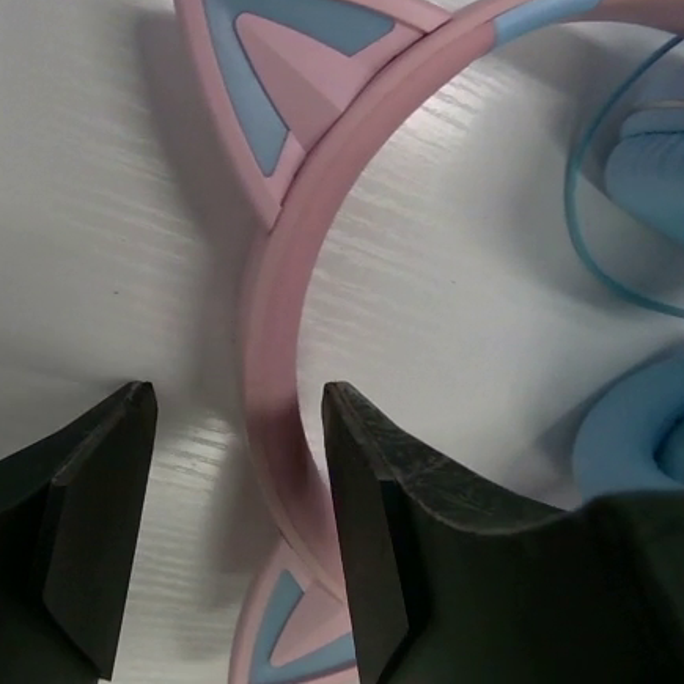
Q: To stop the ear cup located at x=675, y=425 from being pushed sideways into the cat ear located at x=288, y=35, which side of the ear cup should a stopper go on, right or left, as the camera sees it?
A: left
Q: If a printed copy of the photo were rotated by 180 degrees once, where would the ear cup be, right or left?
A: left
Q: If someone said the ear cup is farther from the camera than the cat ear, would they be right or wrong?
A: right
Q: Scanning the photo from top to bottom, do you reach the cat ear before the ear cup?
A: yes
